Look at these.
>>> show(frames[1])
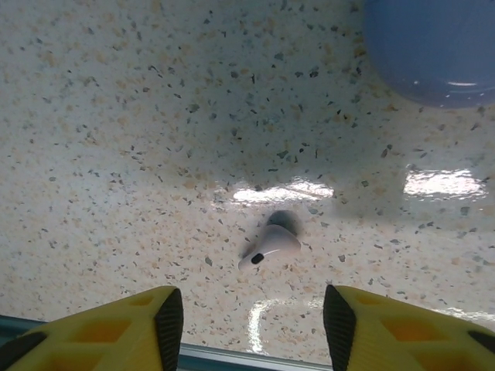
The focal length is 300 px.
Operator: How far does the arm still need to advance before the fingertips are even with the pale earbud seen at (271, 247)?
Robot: 27 millimetres
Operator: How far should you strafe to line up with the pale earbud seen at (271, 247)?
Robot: 7 millimetres to the right
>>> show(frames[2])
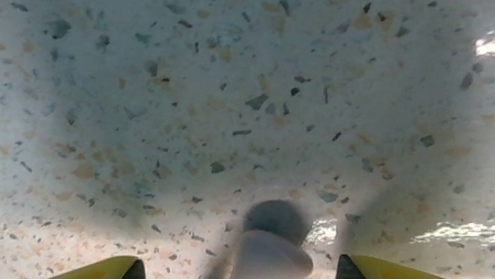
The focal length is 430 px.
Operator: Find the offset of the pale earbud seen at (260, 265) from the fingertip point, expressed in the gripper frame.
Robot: 4 millimetres to the right; 8 millimetres up; 4 millimetres back
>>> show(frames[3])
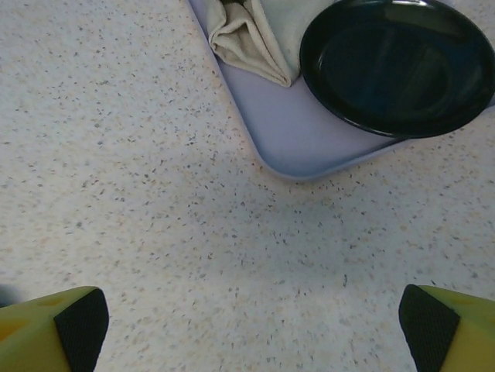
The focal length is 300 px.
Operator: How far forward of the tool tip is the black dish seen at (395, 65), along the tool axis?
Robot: 198 millimetres
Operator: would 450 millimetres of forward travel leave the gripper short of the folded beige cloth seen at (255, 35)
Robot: no
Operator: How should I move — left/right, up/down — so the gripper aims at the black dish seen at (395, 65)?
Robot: 117 millimetres to the right; 54 millimetres up
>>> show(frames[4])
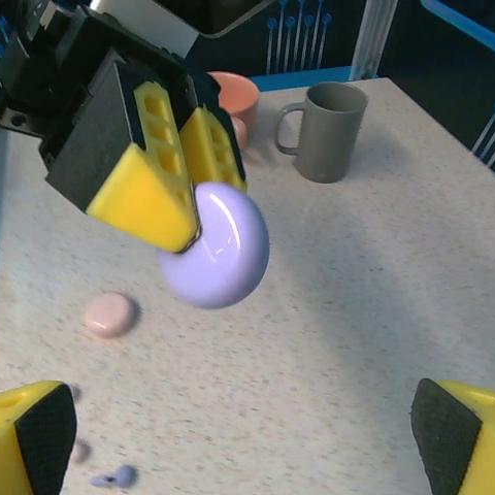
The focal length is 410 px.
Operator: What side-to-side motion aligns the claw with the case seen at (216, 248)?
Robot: 10 millimetres to the left
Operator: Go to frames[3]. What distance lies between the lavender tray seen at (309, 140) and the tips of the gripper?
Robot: 166 millimetres
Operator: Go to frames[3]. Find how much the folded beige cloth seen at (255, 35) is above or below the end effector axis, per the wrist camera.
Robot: 76 millimetres up
